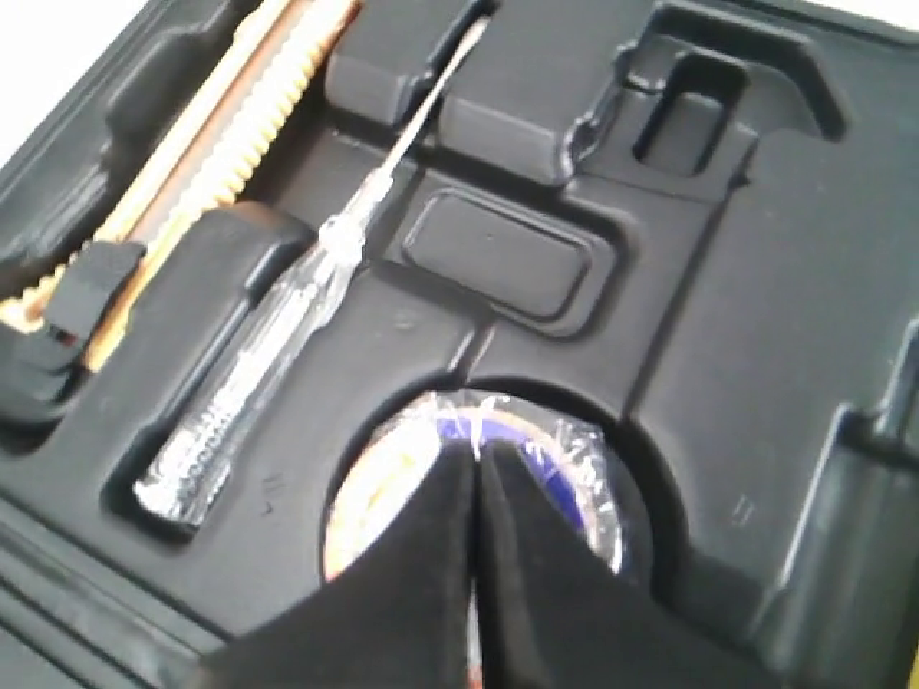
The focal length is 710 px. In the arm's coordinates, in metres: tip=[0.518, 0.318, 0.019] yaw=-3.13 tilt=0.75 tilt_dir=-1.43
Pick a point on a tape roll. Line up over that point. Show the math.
Tape roll: at (575, 460)
Spot straight below the gripper: (469, 517)
Error right in the picture ≈ 0.018 m
Error up in the picture ≈ 0.008 m
Picture right, in the arm's axes = (cos(yaw), sin(yaw)) = (cos(-3.13), sin(-3.13)) = (-1.000, -0.012)
Picture up, in the arm's axes = (-sin(yaw), cos(yaw)) = (0.012, -1.000)
Move = error right * picture right + error up * picture up = 0.018 * (-1.000, -0.012) + 0.008 * (0.012, -1.000) = (-0.018, -0.008) m
Target = tip + move = (0.518, 0.318) + (-0.018, -0.008) = (0.500, 0.310) m
Distance to move = sqrt((-0.018)^2 + (-0.008)^2) = 0.01970 m
Lined up to begin with (within 0.02 m)? 0.01970 < 0.02, so yes
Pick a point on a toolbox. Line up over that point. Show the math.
Toolbox: at (776, 259)
Spot straight below the gripper: (469, 517)
Error right in the picture ≈ 0.060 m
Error up in the picture ≈ 0.049 m
Picture right, in the arm's axes = (cos(yaw), sin(yaw)) = (cos(-3.13), sin(-3.13)) = (-1.000, -0.012)
Picture up, in the arm's axes = (-sin(yaw), cos(yaw)) = (0.012, -1.000)
Move = error right * picture right + error up * picture up = 0.060 * (-1.000, -0.012) + 0.049 * (0.012, -1.000) = (-0.059, -0.050) m
Target = tip + move = (0.518, 0.318) + (-0.059, -0.050) = (0.459, 0.268) m
Distance to move = sqrt((-0.059)^2 + (-0.050)^2) = 0.077 m
Lined up to begin with (within 0.02 m)? 0.077 >= 0.02, so no
